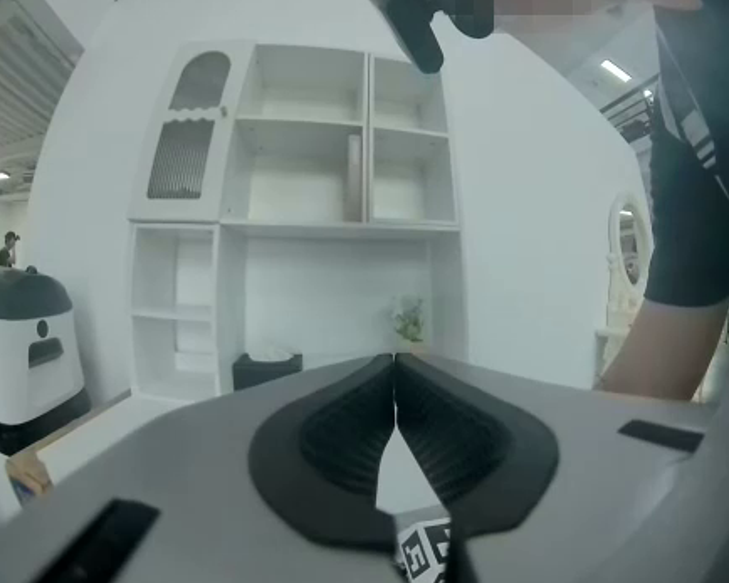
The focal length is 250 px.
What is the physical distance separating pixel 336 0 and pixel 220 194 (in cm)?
132.1

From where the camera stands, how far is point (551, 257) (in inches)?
43.46

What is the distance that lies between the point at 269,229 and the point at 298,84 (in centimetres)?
65.9

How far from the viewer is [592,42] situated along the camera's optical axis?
1958mm

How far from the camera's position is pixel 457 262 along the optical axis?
2.557ft

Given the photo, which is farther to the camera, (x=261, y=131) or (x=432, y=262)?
(x=432, y=262)

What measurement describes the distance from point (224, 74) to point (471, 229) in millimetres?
1105

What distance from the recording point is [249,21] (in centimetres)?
75.6

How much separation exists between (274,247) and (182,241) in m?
0.354

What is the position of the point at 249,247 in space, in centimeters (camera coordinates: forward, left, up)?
(86.9, 41.6, 14.5)

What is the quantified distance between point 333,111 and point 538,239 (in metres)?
1.147

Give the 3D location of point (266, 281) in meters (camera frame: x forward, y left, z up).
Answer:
(0.889, 0.350, 0.028)

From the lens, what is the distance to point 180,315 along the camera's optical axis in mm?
624

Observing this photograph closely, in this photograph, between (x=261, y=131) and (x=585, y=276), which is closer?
(x=261, y=131)

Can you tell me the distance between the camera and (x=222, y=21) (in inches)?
28.84

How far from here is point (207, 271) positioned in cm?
84.9

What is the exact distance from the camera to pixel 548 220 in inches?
42.91

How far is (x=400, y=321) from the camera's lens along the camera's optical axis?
2.898 feet

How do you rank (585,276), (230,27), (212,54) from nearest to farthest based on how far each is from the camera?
(212,54)
(230,27)
(585,276)

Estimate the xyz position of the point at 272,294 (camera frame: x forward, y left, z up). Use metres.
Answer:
(0.895, 0.325, -0.018)

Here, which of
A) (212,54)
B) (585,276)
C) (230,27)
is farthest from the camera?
(585,276)

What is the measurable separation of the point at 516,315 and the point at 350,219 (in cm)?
89.6

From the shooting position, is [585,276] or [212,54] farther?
[585,276]
